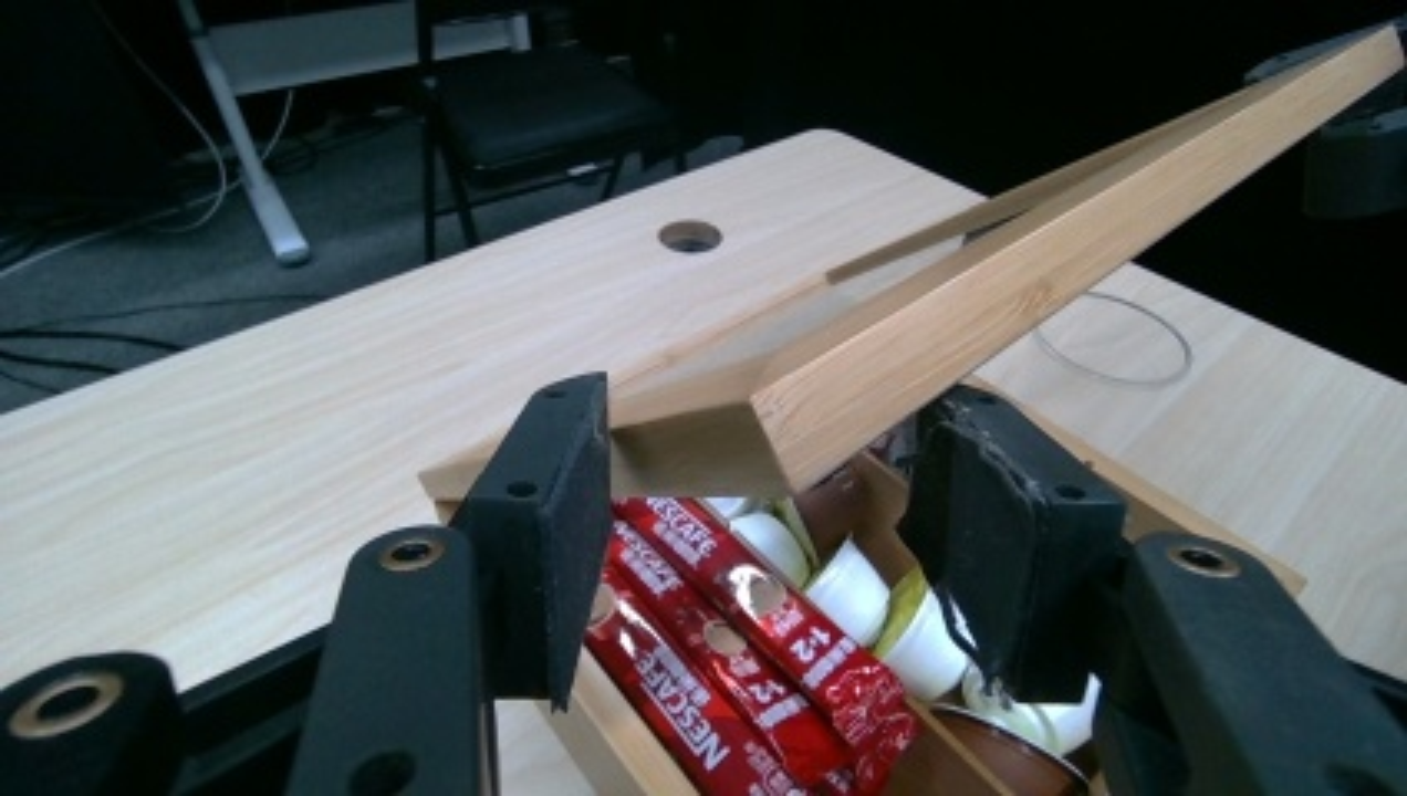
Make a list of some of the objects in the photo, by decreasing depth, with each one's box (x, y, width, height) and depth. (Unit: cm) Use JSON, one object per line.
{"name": "black chair", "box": [415, 0, 269, 262], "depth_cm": 125.4}
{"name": "white coffee creamer cup", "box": [806, 537, 83, 110], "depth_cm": 27.4}
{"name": "white coffee creamer cup", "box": [730, 511, 80, 76], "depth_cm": 27.4}
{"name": "white coffee creamer cup", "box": [876, 584, 93, 119], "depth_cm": 26.3}
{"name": "red coffee stick packet", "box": [614, 498, 305, 295], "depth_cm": 21.6}
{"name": "wooden box", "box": [541, 444, 763, 352], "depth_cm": 21.0}
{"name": "red coffee stick packet", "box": [584, 564, 219, 232], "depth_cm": 20.9}
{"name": "red coffee stick packet", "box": [607, 521, 243, 265], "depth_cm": 20.8}

